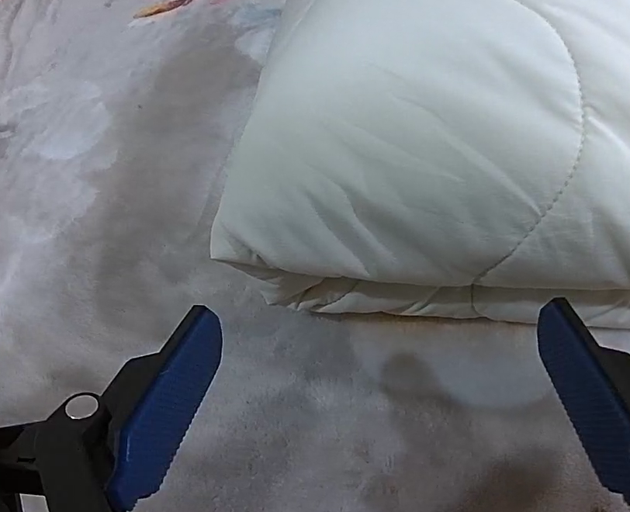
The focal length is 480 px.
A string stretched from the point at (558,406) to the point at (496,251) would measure 82 mm.
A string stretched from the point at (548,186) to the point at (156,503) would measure 170 mm.
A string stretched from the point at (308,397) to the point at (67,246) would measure 140 mm.
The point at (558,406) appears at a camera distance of 155 mm.
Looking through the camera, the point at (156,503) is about 157 mm away.
